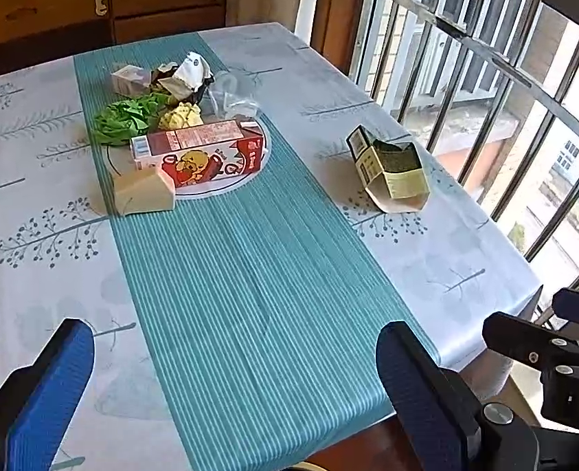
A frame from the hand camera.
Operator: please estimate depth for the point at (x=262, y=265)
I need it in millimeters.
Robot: about 397 mm
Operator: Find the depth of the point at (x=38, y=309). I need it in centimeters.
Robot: about 32.7 cm
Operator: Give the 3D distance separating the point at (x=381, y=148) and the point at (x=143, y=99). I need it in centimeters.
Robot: about 29.6 cm
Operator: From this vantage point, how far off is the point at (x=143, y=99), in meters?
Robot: about 0.476 m
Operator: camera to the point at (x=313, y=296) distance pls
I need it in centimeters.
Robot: about 38.5 cm
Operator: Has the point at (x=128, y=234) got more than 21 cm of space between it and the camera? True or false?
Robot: true
